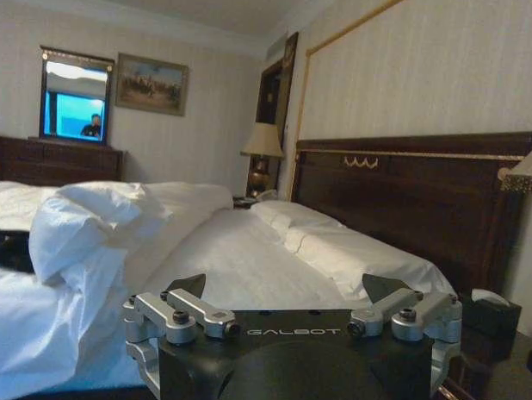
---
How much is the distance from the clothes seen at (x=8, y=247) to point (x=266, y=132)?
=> 2.44 meters
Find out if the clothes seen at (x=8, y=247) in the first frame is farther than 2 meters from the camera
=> nope
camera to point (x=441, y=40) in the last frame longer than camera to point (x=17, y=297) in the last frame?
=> yep
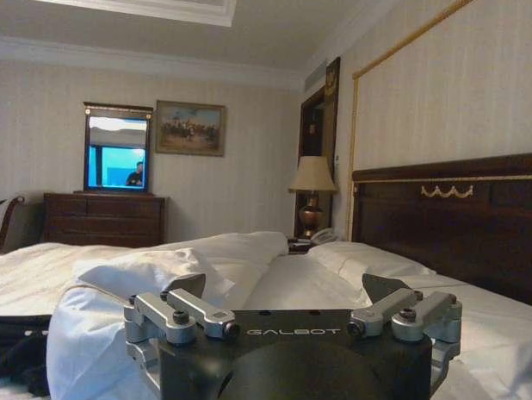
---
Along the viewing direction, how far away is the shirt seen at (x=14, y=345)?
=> 0.76 meters
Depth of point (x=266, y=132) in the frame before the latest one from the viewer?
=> 3.15 meters
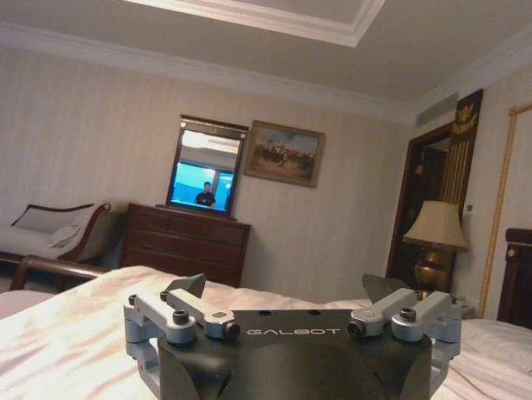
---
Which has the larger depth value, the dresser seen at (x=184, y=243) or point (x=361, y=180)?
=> point (x=361, y=180)
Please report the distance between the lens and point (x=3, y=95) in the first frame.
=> 3.61 meters
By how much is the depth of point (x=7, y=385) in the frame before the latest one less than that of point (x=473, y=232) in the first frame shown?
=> 0.60 meters
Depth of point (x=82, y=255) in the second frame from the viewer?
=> 1.70 meters
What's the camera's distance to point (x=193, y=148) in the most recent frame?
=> 3.57 meters
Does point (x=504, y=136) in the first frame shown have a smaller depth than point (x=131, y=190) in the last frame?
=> yep
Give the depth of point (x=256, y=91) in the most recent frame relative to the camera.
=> 3.68 meters
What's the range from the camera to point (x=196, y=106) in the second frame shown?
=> 3.97 meters
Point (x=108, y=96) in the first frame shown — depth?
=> 3.89 meters
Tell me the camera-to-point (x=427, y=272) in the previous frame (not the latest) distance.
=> 1.66 meters
